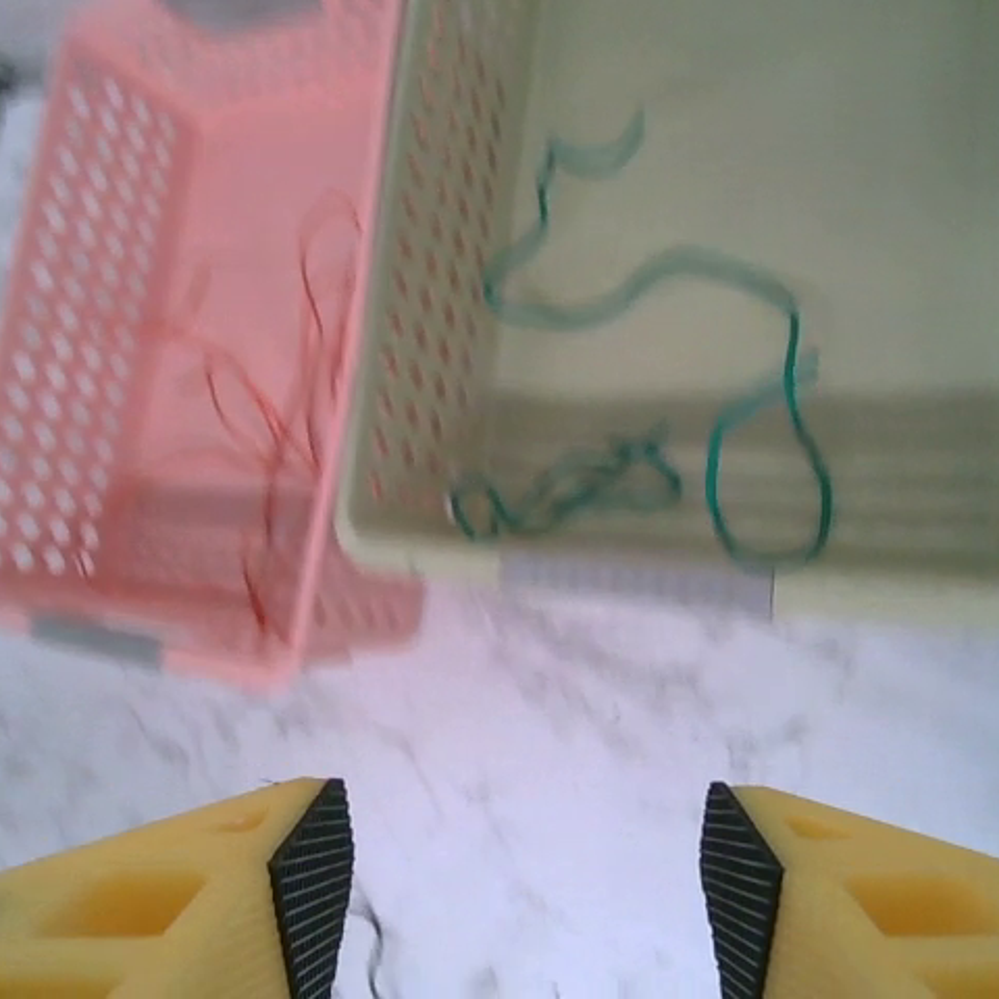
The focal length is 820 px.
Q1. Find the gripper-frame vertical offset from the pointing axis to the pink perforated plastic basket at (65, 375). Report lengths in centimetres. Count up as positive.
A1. -4.6

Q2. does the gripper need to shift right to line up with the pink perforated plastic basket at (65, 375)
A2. No

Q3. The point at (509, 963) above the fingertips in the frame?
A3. No

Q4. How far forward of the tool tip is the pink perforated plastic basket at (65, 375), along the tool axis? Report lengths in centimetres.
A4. 32.1

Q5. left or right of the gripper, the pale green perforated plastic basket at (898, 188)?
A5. right

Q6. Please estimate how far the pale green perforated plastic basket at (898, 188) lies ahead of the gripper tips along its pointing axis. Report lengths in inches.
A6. 9.5

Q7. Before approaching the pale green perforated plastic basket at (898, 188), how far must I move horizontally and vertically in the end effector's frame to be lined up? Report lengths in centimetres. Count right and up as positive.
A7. 13.0, 4.8

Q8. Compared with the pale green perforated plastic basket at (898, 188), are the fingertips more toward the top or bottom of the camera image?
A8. Bottom

